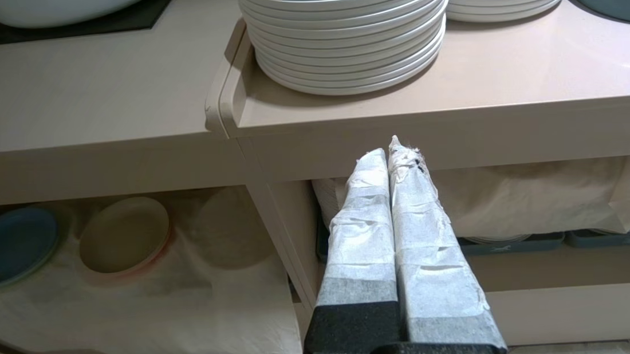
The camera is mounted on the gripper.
Operator: To get to the blue plate seen at (17, 245), must the beige-pink plate seen at (124, 233) move right or left in the picture?
Robot: Left.
Operator: Is the beige-pink plate seen at (124, 233) thinner than 0.36 m across? Write 1 for yes and 0 for no.
Robot: 1
